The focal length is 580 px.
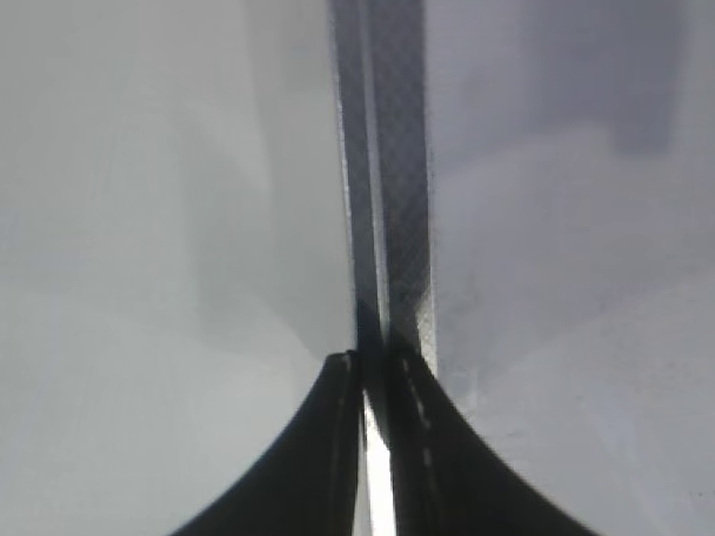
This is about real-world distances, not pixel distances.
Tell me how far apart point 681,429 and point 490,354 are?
4.9 cm

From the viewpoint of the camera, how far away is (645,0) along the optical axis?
10.3cm

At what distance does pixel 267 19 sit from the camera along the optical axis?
0.106m

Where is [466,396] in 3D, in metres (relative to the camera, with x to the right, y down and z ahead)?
(0.024, 0.029, 0.131)

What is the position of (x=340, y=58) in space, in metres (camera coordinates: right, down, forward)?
(-0.003, -0.039, 0.106)

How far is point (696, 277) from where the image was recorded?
0.121 meters

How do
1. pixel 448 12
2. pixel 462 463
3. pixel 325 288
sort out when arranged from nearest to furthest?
pixel 462 463 → pixel 448 12 → pixel 325 288

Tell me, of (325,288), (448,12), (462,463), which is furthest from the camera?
(325,288)

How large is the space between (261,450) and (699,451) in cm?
10.2

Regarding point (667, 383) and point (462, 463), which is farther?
point (667, 383)

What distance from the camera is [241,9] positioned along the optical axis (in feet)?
0.346

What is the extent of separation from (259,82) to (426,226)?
43 millimetres

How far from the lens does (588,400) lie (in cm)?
13.1

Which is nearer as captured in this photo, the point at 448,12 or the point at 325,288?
the point at 448,12

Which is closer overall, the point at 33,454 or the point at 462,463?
the point at 462,463

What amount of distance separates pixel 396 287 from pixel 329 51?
1.92 inches

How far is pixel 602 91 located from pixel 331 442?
0.080 metres

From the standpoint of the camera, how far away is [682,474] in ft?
0.455

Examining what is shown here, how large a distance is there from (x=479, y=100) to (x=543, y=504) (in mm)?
71

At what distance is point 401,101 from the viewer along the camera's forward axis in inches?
4.27

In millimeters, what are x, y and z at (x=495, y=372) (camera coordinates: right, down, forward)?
(30, 23, 128)

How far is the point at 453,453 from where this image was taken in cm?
8.2

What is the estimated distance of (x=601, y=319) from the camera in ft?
0.406
